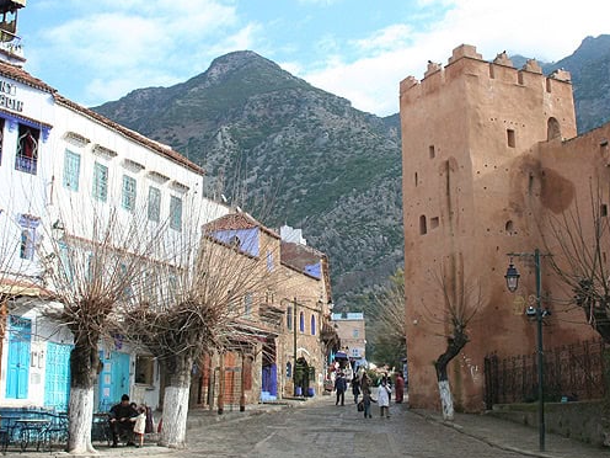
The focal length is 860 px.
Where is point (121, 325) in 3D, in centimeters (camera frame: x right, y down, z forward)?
(-419, 219, 1984)

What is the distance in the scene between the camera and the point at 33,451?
18.4 metres

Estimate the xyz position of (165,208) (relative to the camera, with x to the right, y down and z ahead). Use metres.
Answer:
(-4.82, -0.71, 29.82)

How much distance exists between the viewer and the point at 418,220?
39.1m

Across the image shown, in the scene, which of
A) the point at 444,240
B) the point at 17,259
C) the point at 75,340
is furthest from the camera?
the point at 444,240

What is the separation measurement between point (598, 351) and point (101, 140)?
16047 mm

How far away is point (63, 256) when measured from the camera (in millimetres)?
23391

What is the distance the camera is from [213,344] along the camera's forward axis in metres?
20.8

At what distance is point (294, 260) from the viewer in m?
55.5

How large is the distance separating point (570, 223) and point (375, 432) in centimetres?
1391

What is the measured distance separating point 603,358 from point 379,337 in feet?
165

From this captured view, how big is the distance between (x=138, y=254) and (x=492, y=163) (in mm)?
20745

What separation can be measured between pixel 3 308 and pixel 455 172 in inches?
943

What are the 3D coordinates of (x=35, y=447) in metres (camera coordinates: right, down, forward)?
(-5.90, 4.76, 19.21)

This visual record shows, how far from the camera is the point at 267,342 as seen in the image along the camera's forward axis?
137ft

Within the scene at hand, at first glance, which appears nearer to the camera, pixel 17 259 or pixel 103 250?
pixel 103 250

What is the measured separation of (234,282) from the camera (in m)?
21.0

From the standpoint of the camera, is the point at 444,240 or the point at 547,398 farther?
the point at 444,240

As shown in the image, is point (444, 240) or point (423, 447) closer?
point (423, 447)

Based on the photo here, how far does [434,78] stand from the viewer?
39398mm

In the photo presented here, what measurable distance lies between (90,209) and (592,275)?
577 inches

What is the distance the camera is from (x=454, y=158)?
3718cm

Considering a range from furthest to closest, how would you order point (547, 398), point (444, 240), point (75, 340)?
1. point (444, 240)
2. point (547, 398)
3. point (75, 340)
